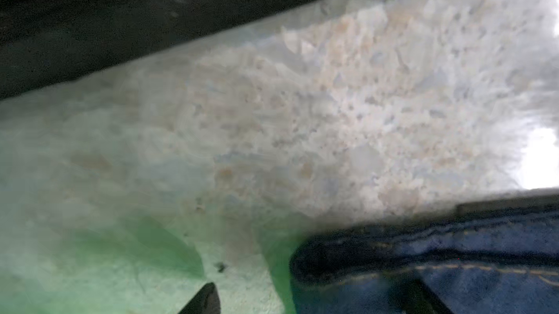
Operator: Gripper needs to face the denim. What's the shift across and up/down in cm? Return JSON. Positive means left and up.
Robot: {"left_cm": -7.4, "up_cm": 1.8}
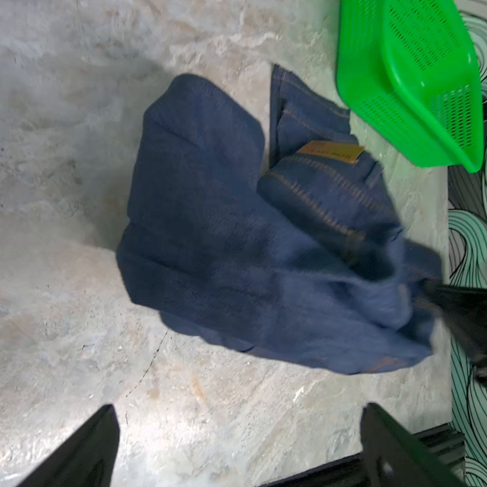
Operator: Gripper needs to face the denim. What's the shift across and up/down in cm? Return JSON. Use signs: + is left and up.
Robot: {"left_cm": -2.2, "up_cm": 1.1}
